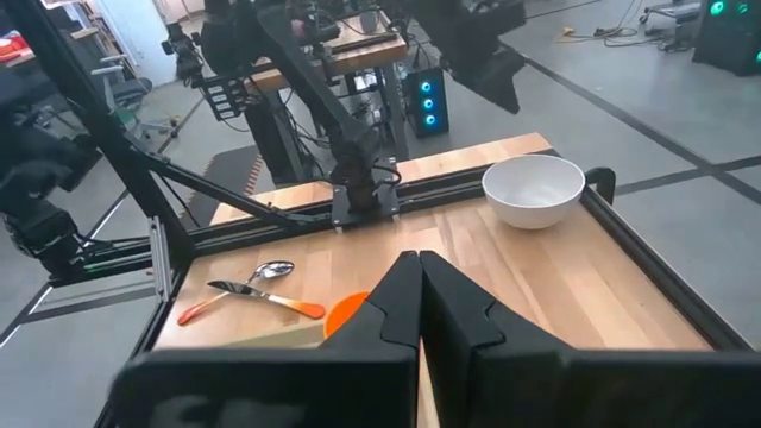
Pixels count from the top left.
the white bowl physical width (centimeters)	13.9
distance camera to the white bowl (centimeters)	64.9
